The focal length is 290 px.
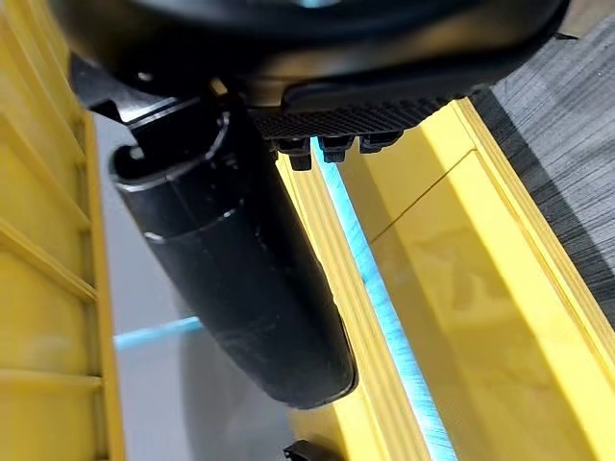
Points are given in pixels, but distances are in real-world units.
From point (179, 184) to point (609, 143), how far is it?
773mm

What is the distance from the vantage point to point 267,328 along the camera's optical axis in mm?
71

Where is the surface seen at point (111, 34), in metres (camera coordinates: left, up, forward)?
(0.028, 0.030, 0.042)

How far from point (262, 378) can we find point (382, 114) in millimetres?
75

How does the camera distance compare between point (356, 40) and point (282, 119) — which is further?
point (282, 119)

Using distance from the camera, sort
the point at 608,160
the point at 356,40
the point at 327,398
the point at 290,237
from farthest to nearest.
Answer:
1. the point at 608,160
2. the point at 327,398
3. the point at 290,237
4. the point at 356,40

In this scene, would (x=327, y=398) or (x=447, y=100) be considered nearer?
(x=447, y=100)

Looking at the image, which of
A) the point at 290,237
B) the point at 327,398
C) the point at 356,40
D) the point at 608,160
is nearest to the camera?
the point at 356,40

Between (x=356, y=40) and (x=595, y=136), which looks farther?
(x=595, y=136)

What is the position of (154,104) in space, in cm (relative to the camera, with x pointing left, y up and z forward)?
(2.6, 2.4, 5.0)

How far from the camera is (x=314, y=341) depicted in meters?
0.080

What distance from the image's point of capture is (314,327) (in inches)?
3.07

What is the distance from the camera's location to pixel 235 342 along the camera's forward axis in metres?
0.071

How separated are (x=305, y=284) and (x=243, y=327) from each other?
0.017 meters

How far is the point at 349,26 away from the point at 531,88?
32.72 inches

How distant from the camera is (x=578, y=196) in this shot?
0.580m

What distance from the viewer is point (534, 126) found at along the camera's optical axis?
64.4cm

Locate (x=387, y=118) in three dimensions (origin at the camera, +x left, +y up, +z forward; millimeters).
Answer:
(-19, 28, 68)

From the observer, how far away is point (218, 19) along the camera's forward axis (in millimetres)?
42

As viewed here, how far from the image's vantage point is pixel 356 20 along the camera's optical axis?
43 mm

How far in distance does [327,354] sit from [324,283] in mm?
25

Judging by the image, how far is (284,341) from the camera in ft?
0.246

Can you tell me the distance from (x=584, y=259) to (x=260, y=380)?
75.2 centimetres
